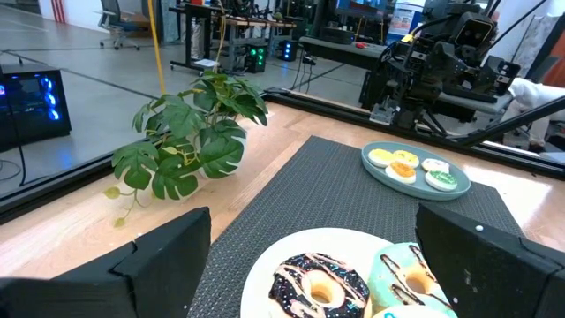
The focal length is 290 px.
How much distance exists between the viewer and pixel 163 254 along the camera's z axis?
0.236 feet

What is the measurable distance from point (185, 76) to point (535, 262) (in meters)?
4.43

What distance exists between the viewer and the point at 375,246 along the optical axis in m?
0.30

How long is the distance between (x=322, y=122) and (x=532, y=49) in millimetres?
5091

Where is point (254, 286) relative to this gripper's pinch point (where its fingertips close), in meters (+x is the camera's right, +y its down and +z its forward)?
(-0.034, 0.079, 0.115)

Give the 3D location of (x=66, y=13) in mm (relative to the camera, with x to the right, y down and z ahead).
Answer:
(-4044, -2748, 5237)

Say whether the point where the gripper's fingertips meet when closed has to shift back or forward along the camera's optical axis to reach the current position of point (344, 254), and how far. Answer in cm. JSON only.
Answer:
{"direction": "forward", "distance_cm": 16.6}

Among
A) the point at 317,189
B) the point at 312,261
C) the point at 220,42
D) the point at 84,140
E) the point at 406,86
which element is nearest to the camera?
the point at 312,261

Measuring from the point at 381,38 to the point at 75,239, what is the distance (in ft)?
4.42

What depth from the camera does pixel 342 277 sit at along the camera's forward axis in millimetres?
235

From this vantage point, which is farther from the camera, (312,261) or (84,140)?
(84,140)

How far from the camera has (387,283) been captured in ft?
0.79

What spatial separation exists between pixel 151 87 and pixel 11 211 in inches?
139.22

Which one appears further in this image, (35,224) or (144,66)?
(144,66)

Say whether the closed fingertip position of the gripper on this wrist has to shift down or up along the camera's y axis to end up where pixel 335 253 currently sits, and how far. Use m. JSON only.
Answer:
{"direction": "down", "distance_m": 0.068}

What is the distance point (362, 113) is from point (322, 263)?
58.9cm

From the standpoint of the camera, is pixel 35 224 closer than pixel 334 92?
Yes

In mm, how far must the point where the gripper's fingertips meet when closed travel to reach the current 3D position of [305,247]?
173

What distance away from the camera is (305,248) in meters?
0.27

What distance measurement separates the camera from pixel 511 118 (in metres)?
0.64

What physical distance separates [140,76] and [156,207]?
4.03 m

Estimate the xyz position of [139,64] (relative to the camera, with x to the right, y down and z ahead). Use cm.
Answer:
(-221.5, -148.9, 430.8)

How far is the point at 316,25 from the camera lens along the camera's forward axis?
119.3 centimetres

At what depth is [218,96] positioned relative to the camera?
0.36 metres

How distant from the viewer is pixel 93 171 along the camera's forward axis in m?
0.36

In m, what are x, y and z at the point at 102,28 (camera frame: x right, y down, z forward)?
(-3.373, -2.470, 5.237)

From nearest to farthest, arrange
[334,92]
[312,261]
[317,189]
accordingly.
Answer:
[312,261]
[317,189]
[334,92]
